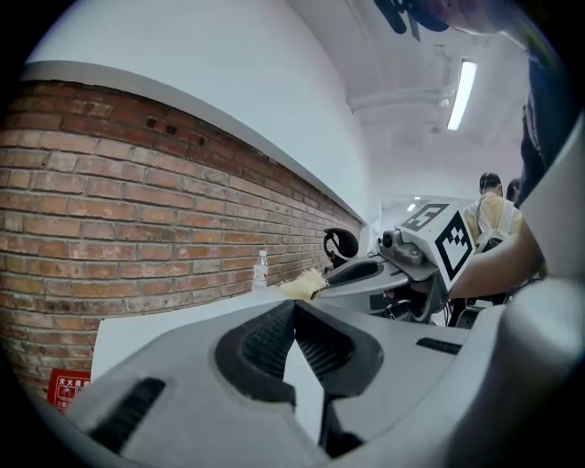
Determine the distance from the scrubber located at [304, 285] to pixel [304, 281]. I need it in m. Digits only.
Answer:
0.005
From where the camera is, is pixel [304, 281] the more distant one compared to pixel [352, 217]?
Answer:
no
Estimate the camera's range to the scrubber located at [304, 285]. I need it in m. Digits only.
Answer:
0.148
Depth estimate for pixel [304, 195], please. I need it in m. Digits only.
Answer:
0.970
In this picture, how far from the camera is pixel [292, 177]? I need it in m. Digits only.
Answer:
0.840
